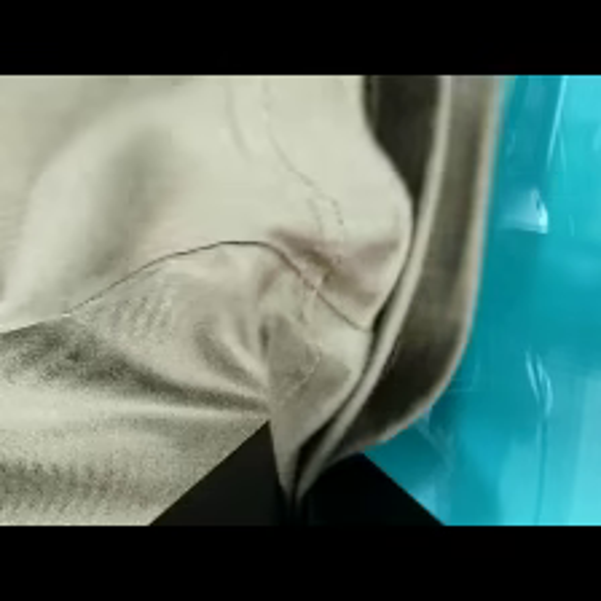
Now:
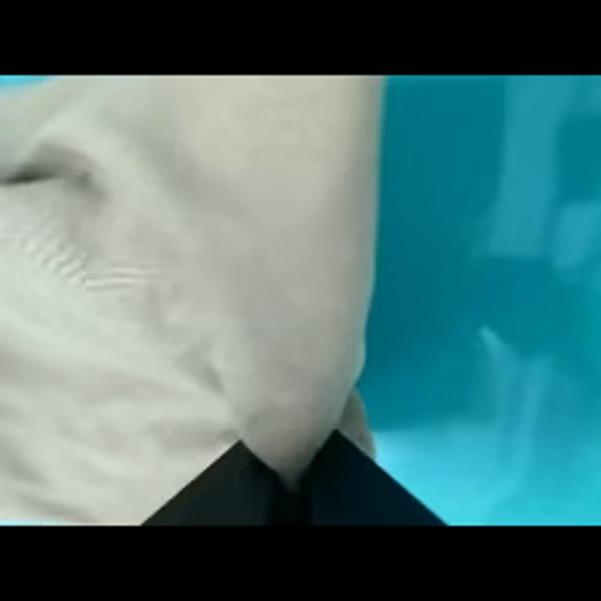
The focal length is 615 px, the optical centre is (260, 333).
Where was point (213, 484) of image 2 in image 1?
on the gripper
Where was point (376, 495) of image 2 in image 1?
on the gripper
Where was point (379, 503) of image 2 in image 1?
on the gripper
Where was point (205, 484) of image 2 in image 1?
on the gripper
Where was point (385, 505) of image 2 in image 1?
on the gripper
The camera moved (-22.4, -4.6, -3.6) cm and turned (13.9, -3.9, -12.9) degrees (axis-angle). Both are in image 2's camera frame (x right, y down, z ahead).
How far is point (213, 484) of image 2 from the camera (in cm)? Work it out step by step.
Same point in image 1: it moves with the camera, so can't triangulate
Estimated depth ~ 12.1 cm
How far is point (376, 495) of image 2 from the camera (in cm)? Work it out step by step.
Same point in image 1: it moves with the camera, so can't triangulate
Estimated depth ~ 11.5 cm
